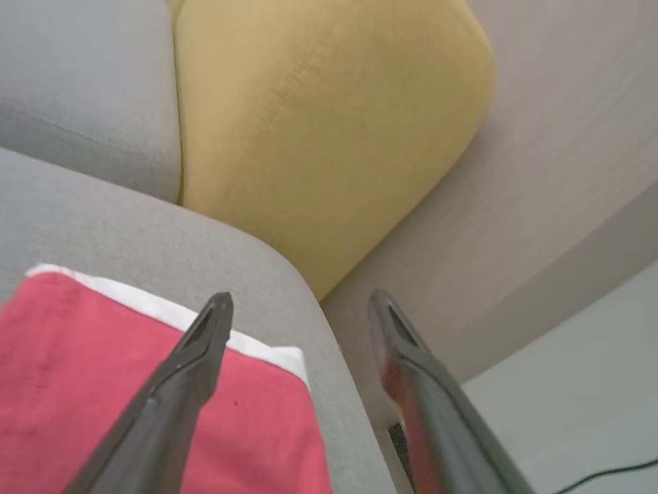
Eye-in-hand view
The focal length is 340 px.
- depth of the point at column 76, row 191: 24.8 cm
- front-most of the point at column 160, row 328, the point at column 598, row 239: the point at column 160, row 328
- distance from the point at column 76, row 191 to the point at column 160, row 328: 14.4 cm
- the point at column 440, row 68 z-depth: 41.0 cm
- the point at column 256, row 226 range from camera: 45.7 cm
- lens-to-point at column 345, row 226 distance: 50.8 cm
- the point at column 197, row 165 distance from viewpoint: 47.2 cm
